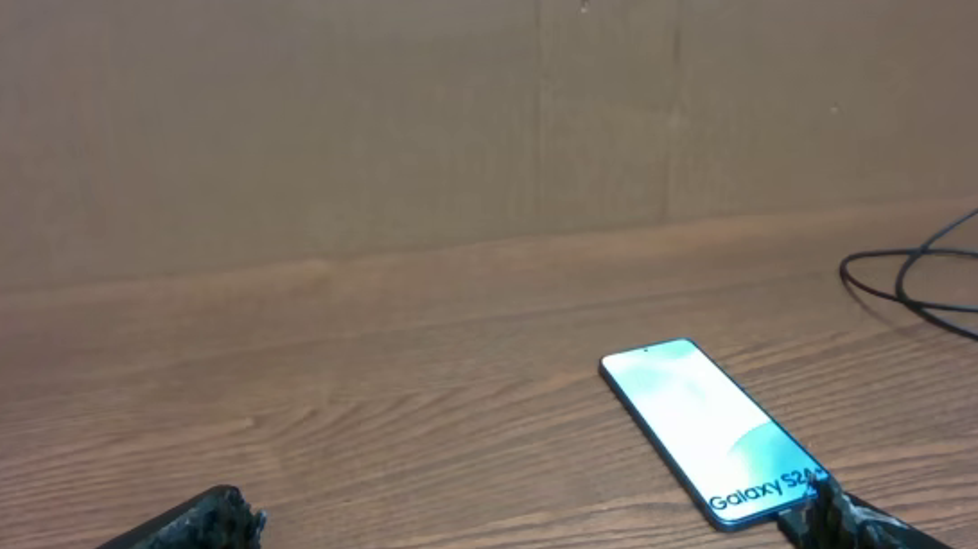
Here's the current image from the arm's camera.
The distance from the fingertips to the phone at (742,467) is 26.4 centimeters.
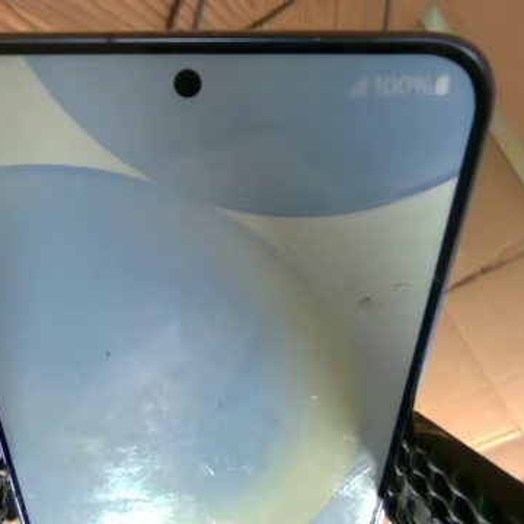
The distance from the fingertips to the phone at (195,189) is 5.4 centimeters.
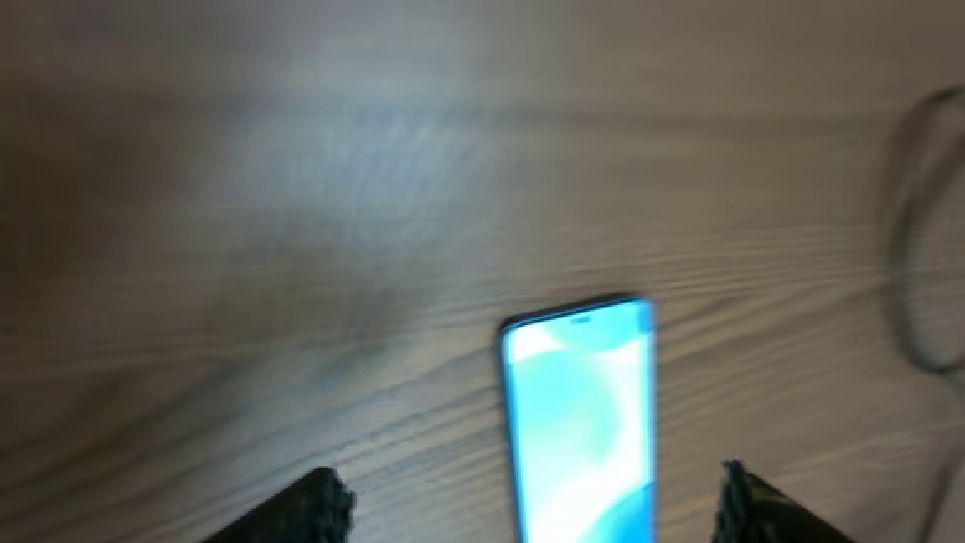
The distance from the fingertips to the phone at (575,349) is 14.9 centimeters.
